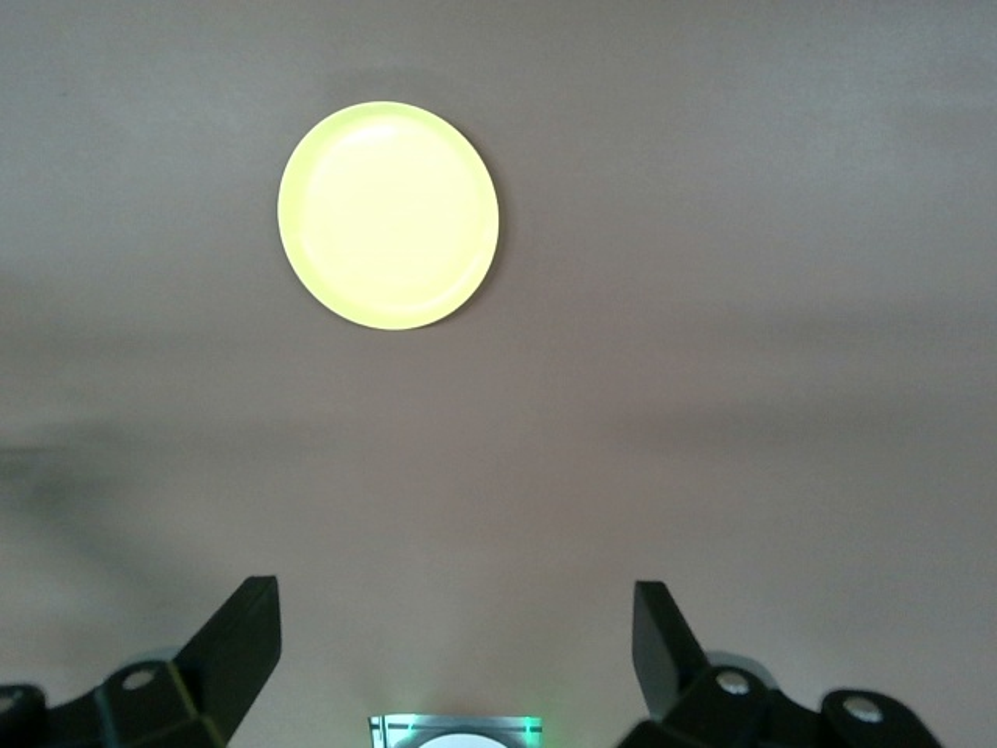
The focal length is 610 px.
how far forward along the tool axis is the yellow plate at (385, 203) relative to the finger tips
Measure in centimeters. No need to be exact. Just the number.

37

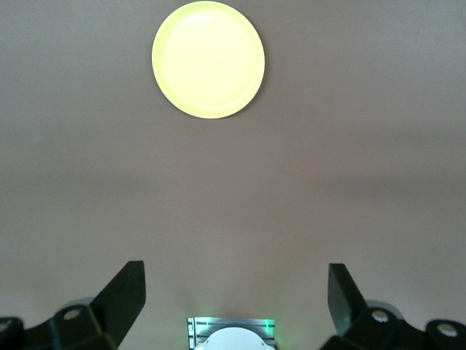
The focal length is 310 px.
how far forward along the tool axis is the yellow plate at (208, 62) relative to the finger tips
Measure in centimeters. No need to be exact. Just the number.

39

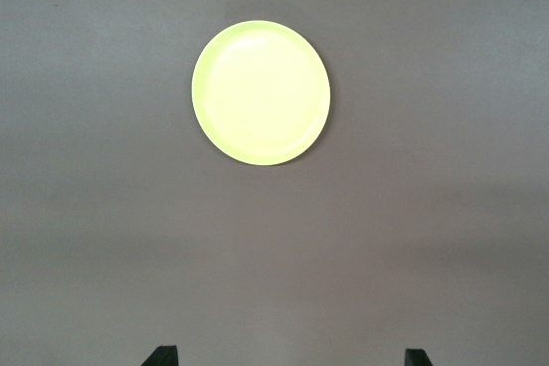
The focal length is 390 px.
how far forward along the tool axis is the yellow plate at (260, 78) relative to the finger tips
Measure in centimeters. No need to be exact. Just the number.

38

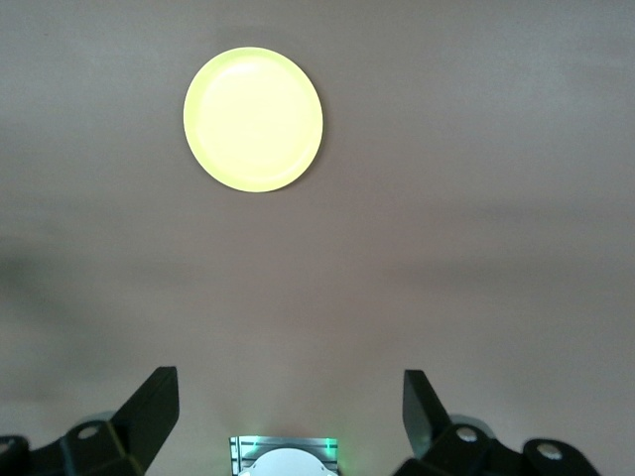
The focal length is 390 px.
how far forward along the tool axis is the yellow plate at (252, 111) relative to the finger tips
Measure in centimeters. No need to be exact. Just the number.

38

